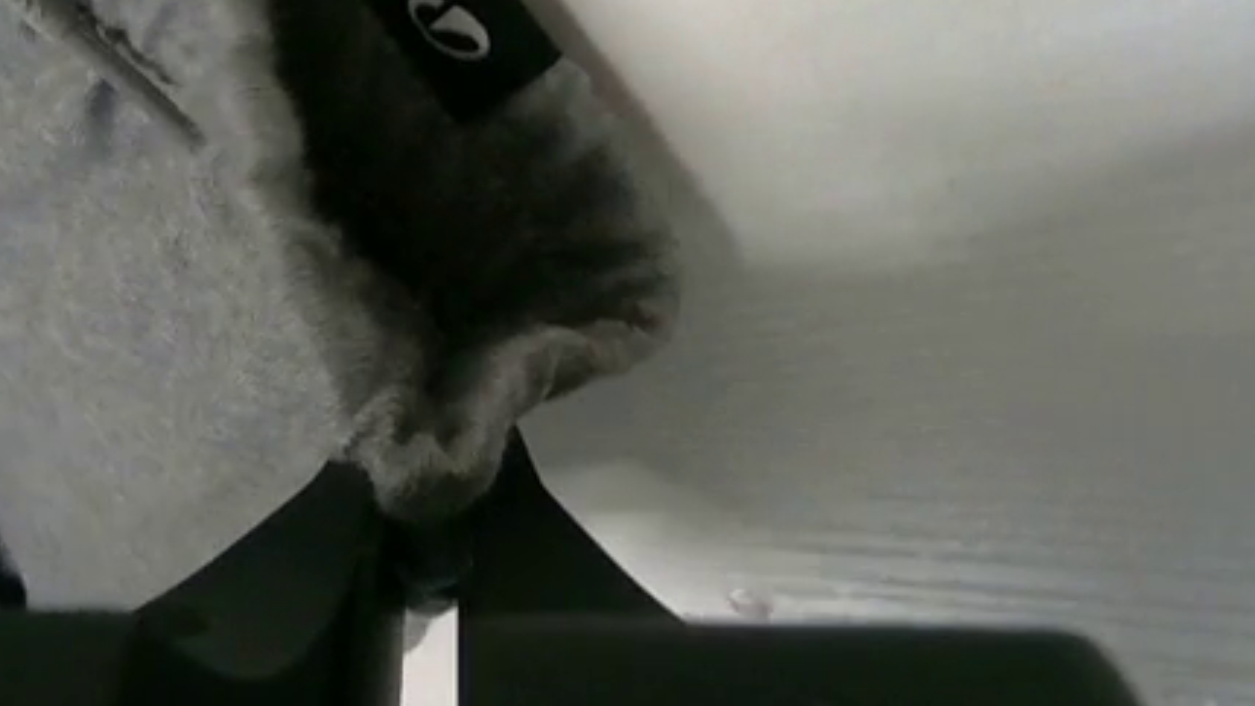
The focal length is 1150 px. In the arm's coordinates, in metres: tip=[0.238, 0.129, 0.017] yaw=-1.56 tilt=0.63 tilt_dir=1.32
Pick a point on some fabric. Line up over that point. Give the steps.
Fabric: pixel (62, 226)
Where the gripper would land: (485, 366)
Error right in the image ≈ -0.070 m
Error up in the image ≈ 0.000 m
Image right, in the arm's axes = (cos(yaw), sin(yaw)) = (cos(-1.56), sin(-1.56)) = (0.011, -1.000)
Image up, in the arm's axes = (-sin(yaw), cos(yaw)) = (1.000, 0.011)
Move = error right · image right + error up · image up = -0.070 · (0.011, -1.000) + 0.000 · (1.000, 0.011) = (-0.001, 0.070) m
Target = tip + move = (0.238, 0.129) + (-0.001, 0.070) = (0.237, 0.199) m
Length of the move = √((-0.001)² + 0.070²) = 0.070 m
Lined up already (within 0.02 m)? 0.070 ≥ 0.02, so no
